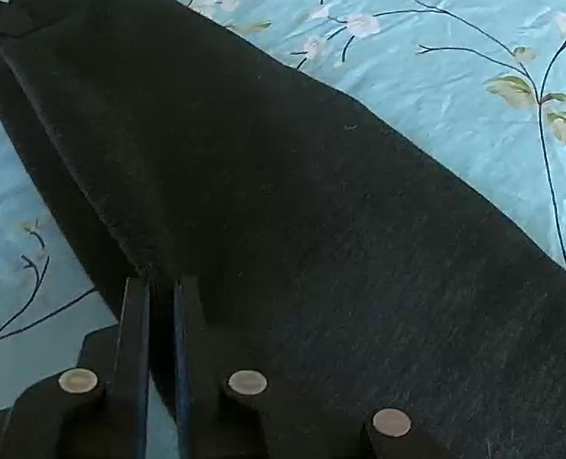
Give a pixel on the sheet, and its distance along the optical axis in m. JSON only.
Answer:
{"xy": [504, 11], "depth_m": 0.305}

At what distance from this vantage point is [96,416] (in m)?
0.07

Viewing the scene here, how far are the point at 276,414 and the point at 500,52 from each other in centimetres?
29.1

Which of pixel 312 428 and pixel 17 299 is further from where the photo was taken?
pixel 17 299

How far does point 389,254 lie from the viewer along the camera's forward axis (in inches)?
6.49

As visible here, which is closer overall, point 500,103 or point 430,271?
point 430,271

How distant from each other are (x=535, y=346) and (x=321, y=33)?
0.25 m

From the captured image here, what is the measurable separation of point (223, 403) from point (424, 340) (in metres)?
0.09

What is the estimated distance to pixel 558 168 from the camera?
0.22m

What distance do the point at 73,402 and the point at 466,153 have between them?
0.22 metres

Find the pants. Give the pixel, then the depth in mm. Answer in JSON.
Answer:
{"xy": [314, 201], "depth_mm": 176}

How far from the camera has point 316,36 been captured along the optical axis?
0.31 metres

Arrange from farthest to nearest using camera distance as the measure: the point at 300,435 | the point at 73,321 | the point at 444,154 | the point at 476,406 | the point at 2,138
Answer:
the point at 2,138, the point at 444,154, the point at 73,321, the point at 476,406, the point at 300,435

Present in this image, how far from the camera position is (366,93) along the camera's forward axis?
268 millimetres

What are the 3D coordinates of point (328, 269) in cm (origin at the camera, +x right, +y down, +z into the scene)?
(1.6, 1.4, 16.2)

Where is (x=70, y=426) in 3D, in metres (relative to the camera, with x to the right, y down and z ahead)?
(-0.033, 0.034, 0.067)

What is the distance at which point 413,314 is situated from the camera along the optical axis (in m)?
0.15

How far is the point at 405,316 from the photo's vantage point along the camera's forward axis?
0.15 metres

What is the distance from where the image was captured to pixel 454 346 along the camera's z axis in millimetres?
146
